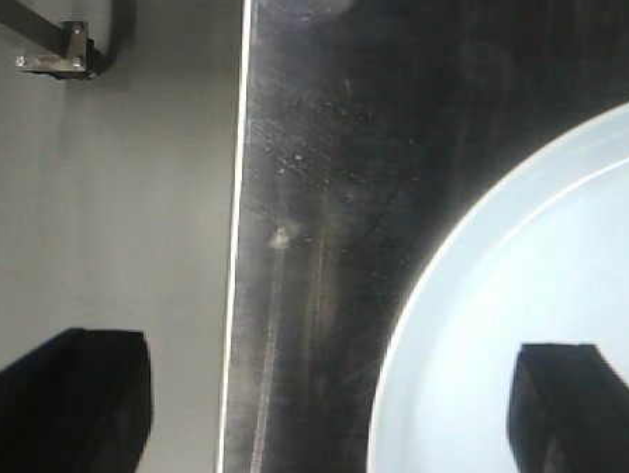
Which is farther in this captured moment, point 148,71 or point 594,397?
point 148,71

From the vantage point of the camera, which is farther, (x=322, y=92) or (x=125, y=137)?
(x=125, y=137)

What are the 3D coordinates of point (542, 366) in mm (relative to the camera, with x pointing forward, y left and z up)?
(104, -34, -19)

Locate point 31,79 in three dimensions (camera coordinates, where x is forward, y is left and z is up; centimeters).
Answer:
(110.4, 44.8, 24.9)

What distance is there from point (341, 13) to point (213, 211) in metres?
0.86

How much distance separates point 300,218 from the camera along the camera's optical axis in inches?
7.60

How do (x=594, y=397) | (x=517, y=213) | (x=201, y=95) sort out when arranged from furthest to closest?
(x=201, y=95)
(x=517, y=213)
(x=594, y=397)

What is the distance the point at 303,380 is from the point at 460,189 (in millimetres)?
68

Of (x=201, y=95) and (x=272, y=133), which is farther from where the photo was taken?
(x=201, y=95)

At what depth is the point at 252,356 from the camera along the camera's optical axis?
0.636ft

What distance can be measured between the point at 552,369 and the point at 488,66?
0.357 feet

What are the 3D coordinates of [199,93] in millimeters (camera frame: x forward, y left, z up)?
(1049, 175, 217)

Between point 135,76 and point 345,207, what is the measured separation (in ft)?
3.11

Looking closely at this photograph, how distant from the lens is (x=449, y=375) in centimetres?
18.3

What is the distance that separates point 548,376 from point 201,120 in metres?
0.99

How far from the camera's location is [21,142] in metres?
1.10

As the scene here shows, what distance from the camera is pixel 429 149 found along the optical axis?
190mm

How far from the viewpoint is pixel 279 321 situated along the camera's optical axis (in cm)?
19.3

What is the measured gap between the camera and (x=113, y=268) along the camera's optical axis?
3.506 ft

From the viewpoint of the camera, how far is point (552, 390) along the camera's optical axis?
9.9 cm

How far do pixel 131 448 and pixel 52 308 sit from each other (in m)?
1.06

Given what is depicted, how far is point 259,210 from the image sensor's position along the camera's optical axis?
0.19 meters

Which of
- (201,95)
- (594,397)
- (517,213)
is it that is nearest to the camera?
(594,397)
